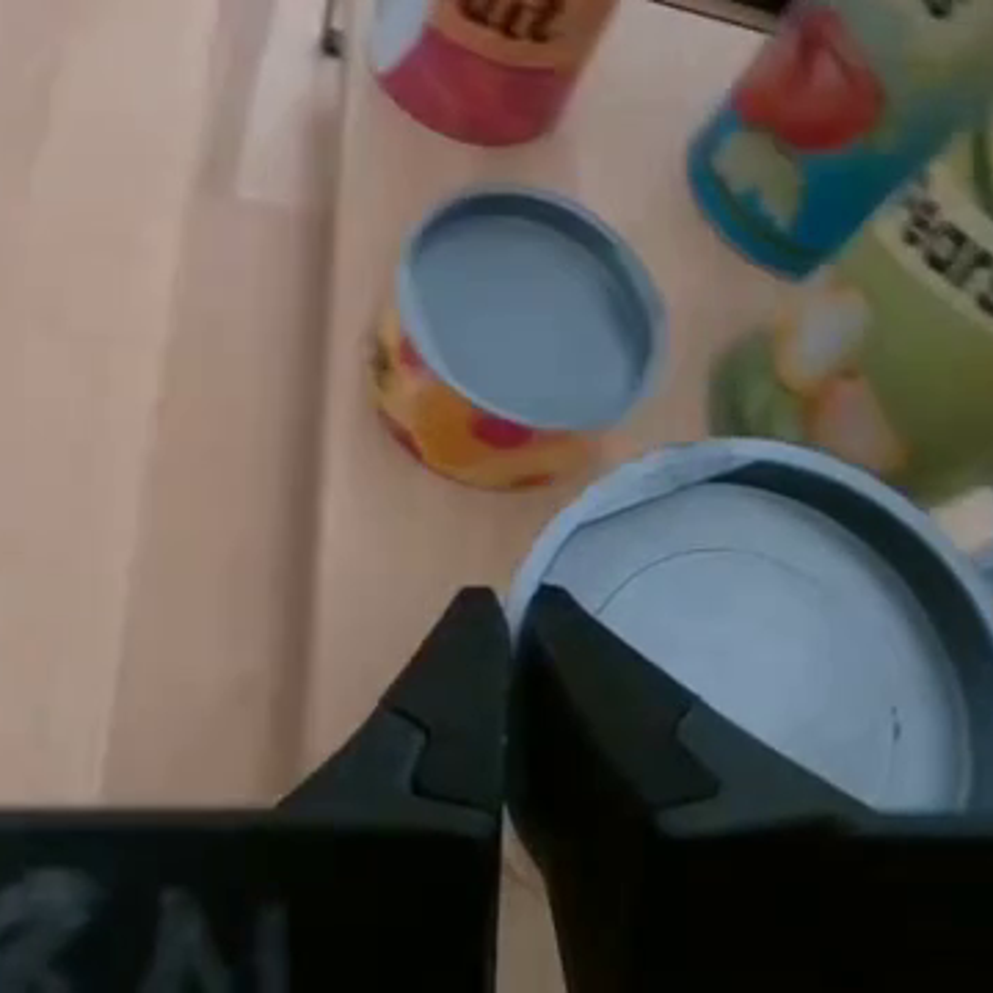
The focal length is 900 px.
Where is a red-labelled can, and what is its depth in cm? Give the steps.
Pixel: (481, 59)
Edges: (376, 73), (577, 73)
Size in pixels = 577 - 376 = 201 px
Actual size ~ 5.5 cm
Distance from the camera = focal length * actual size / size in pixels = 900 * 5.5 / 201 = 24.6 cm
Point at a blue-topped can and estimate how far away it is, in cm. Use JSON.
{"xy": [878, 73], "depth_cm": 21.3}
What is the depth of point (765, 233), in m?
0.260
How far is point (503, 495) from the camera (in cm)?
21.4
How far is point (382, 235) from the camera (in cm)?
23.2
